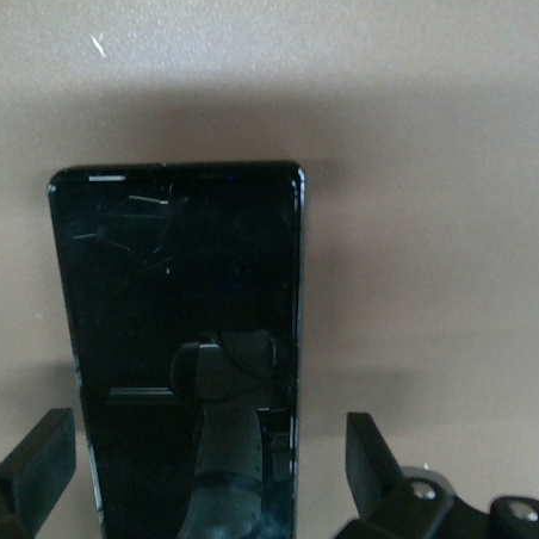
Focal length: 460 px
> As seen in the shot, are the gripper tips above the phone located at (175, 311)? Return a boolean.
false
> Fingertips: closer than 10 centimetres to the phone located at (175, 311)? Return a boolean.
true
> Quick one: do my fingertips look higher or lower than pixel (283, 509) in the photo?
higher
